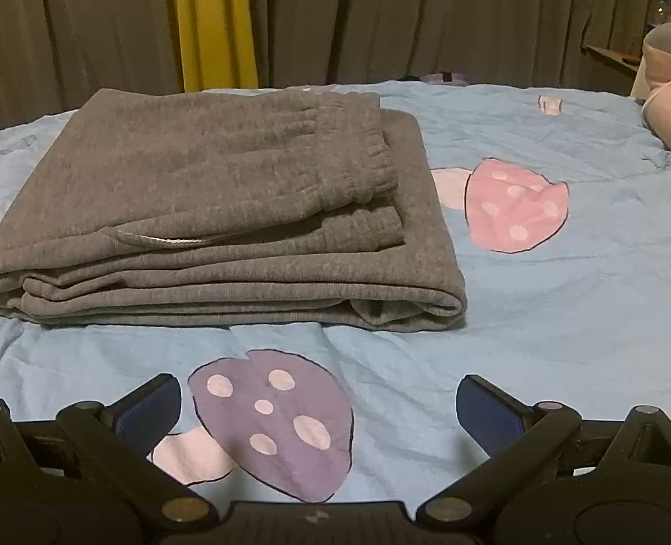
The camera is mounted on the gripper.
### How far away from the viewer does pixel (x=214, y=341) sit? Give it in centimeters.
24.6 centimeters

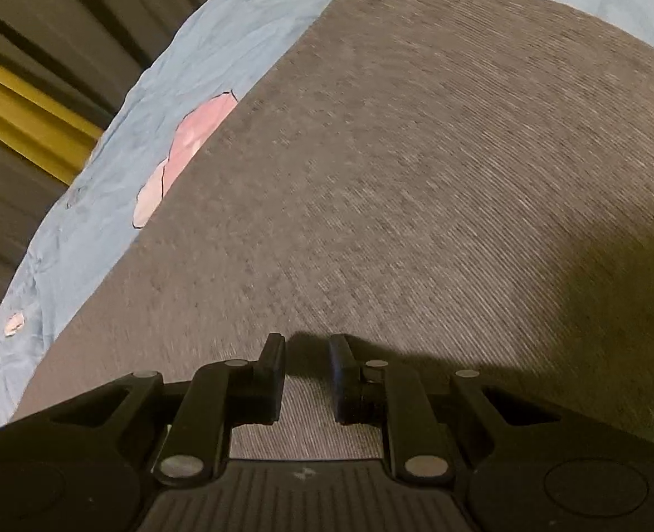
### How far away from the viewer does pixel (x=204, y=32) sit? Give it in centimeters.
39.1 centimeters

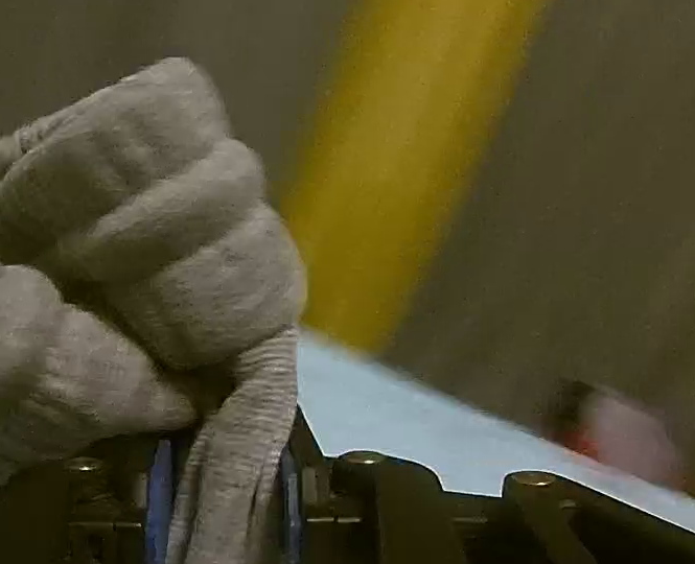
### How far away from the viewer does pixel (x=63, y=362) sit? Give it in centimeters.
10.6 centimeters

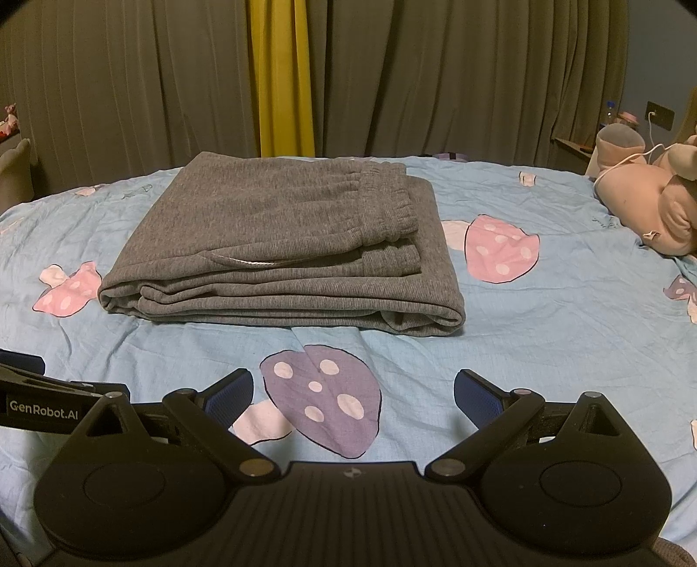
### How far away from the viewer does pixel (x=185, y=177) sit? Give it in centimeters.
35.2 centimeters

